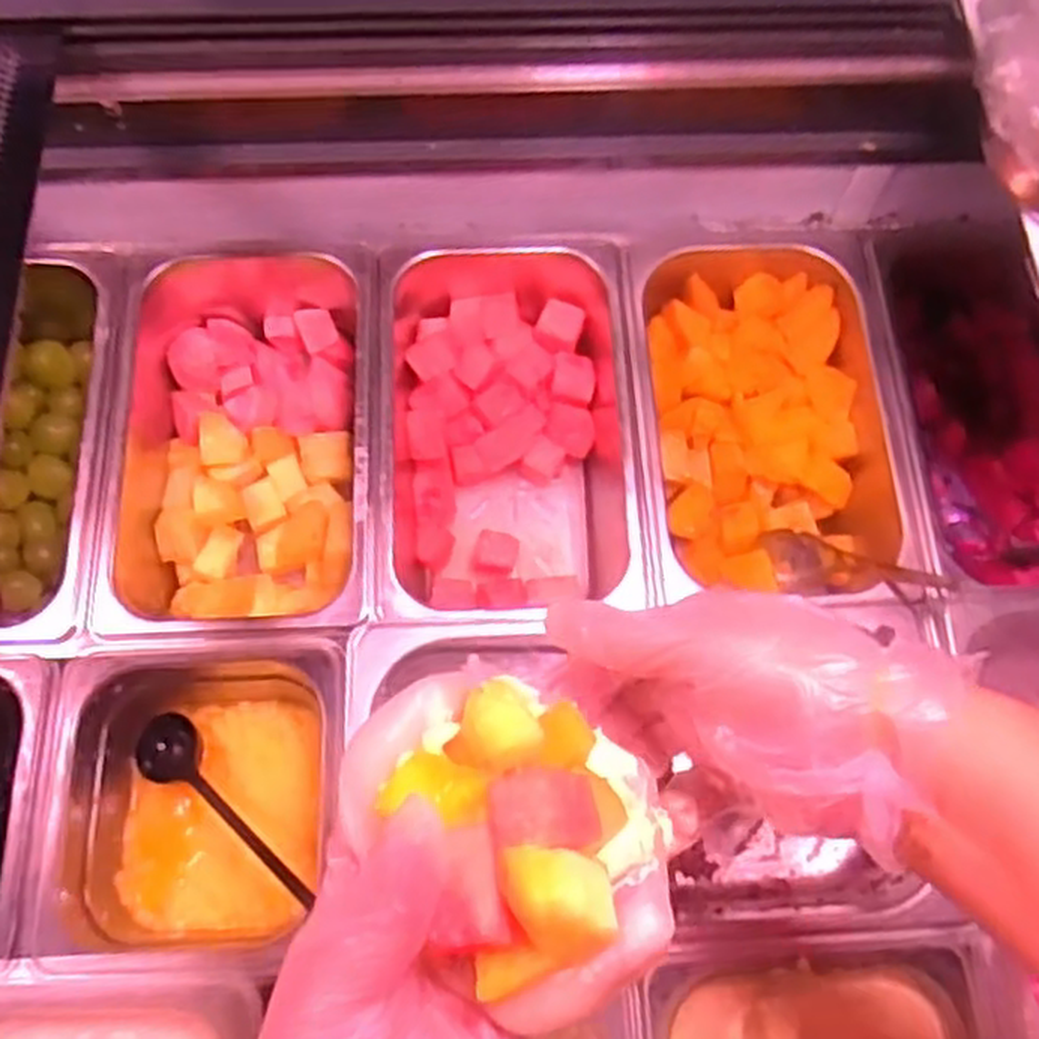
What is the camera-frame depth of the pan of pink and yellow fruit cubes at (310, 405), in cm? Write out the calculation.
Edges: (234, 255), (234, 621)
True size across the line of sight: about 23.8 cm
Size in the image = 621 - 255 = 366 px
Focal length: about 970 px
Depth = focal length * true size / size in the image = 970 * 23.8 / 366 = 63.1 cm
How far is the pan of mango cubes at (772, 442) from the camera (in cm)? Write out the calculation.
Edges: (752, 247), (792, 592)
True size across the line of sight: about 23.1 cm
Size in the image = sqrt((792 - 752)^2 + (592 - 247)^2) = 347 px
Depth = focal length * true size / size in the image = 970 * 23.1 / 347 = 64.6 cm
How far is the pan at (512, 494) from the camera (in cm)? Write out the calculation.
Edges: (512, 249), (512, 612)
True size across the line of sight: about 24.0 cm
Size in the image = 612 - 249 = 363 px
Depth = focal length * true size / size in the image = 970 * 24.0 / 363 = 64.1 cm
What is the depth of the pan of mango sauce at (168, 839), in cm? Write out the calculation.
Edges: (259, 641), (261, 970)
True size across the line of sight: about 18.8 cm
Size in the image = sqrt((261 - 259)^2 + (970 - 641)^2) = 329 px
Depth = focal length * true size / size in the image = 970 * 18.8 / 329 = 55.4 cm
